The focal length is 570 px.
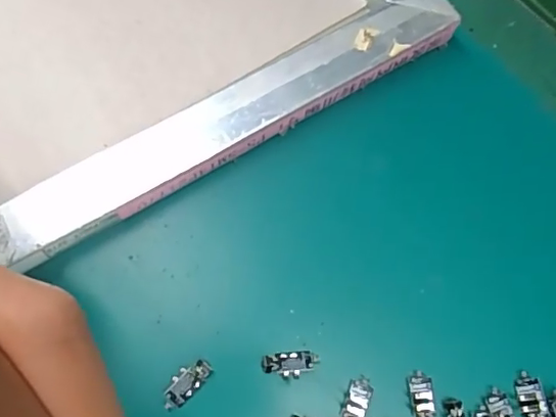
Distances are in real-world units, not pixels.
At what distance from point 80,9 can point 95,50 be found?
0.032 meters

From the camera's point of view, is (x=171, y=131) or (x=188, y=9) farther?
(x=188, y=9)

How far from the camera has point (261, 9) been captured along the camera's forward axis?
1.092 feet

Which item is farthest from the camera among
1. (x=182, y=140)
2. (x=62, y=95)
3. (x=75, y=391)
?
(x=62, y=95)

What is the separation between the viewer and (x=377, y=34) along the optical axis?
311 millimetres

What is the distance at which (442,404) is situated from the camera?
0.895 feet

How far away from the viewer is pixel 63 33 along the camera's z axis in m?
0.331

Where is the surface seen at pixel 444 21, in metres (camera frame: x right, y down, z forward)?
(0.091, -0.102, 0.316)

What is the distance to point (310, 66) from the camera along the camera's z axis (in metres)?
0.303

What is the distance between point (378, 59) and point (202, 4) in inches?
4.28

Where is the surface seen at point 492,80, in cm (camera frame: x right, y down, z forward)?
(12.4, -7.5, 33.7)

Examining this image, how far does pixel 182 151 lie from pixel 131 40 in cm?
8.8

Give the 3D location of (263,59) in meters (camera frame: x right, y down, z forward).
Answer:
(-0.008, -0.082, 0.316)

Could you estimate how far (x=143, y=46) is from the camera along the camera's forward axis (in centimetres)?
32.4

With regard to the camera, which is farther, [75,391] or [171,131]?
[171,131]

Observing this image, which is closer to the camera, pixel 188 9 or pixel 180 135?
pixel 180 135

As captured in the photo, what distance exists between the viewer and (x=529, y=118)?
33.1 cm

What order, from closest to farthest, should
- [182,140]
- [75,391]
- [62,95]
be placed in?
[75,391], [182,140], [62,95]

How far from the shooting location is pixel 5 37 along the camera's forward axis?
33.0 centimetres

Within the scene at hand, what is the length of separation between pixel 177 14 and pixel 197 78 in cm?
4.6

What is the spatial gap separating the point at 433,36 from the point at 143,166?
17.2 cm

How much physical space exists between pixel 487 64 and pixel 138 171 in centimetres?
21.1

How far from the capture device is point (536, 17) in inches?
13.80
